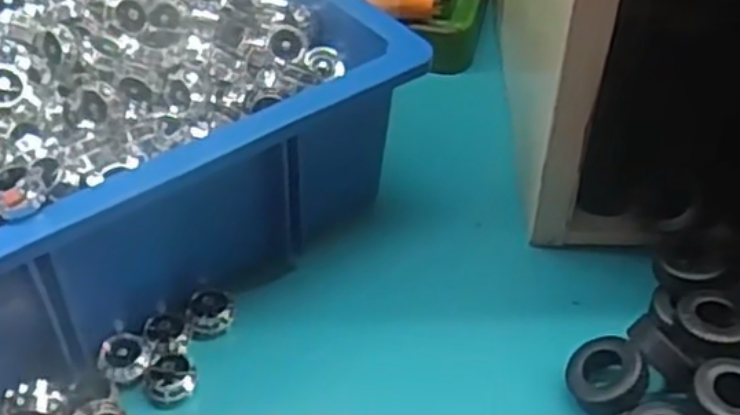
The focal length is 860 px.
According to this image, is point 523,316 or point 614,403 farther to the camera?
point 523,316

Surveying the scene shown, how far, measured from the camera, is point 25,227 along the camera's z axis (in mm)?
360

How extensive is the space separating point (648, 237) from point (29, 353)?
336 mm

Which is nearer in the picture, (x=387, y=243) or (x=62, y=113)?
(x=62, y=113)

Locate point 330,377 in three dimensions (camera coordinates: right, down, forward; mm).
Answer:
(-21, 92, 464)

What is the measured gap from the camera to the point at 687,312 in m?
0.441

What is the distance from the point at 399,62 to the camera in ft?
1.512

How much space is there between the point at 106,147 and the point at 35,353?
10.5 centimetres

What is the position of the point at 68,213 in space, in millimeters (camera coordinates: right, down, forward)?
(-129, 3, 368)

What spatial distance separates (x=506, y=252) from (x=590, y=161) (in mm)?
92

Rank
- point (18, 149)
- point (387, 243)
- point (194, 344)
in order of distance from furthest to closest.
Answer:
1. point (387, 243)
2. point (194, 344)
3. point (18, 149)

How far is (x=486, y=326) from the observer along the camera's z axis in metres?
0.476

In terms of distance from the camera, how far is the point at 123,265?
1.367ft

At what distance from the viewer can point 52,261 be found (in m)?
0.363

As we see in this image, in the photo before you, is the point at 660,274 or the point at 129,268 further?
the point at 660,274

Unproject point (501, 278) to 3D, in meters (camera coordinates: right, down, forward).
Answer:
(0.077, 0.041, 0.499)

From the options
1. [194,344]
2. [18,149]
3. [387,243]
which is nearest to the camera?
[18,149]

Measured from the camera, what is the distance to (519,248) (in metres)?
0.518

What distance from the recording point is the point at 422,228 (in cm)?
52.9

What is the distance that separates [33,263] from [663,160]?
387 millimetres

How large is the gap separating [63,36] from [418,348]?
0.854 ft

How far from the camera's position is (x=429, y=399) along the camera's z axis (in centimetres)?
45.6

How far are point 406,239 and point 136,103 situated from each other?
0.177m
